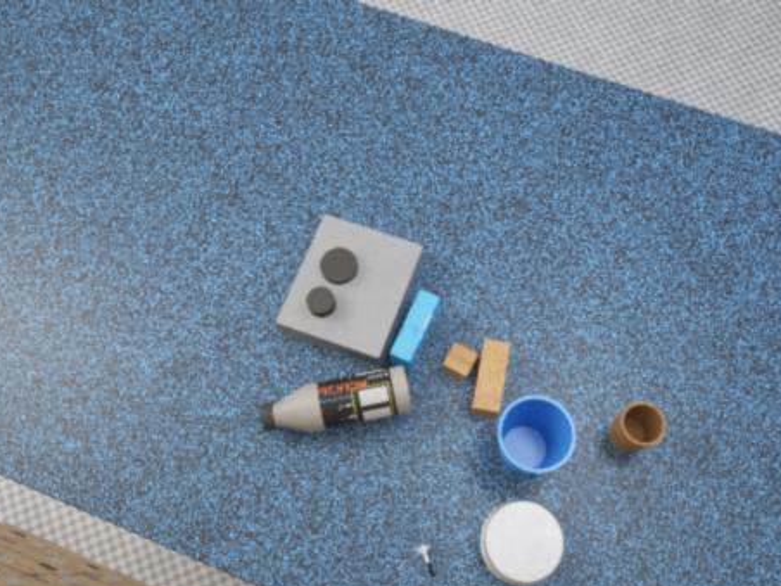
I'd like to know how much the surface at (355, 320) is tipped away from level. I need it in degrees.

approximately 0°

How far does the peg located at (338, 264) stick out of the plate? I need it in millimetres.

approximately 9 mm

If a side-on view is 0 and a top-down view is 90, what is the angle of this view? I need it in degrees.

approximately 67°

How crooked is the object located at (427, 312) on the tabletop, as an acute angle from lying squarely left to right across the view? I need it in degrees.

approximately 65°

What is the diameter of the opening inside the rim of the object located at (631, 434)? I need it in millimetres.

approximately 40 mm

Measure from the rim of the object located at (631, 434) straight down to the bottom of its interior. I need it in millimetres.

approximately 54 mm

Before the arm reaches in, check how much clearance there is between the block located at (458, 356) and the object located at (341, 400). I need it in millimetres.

approximately 44 mm

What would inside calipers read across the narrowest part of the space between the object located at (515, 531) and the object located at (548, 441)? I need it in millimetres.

approximately 27 mm

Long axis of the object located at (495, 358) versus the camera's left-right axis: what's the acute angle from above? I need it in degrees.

approximately 78°

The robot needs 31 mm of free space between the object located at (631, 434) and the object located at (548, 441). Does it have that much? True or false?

true

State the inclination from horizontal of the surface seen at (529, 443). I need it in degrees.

approximately 0°

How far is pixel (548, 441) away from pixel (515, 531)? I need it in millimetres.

approximately 106 mm

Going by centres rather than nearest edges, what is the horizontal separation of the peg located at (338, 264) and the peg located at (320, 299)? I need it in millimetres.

approximately 49 mm

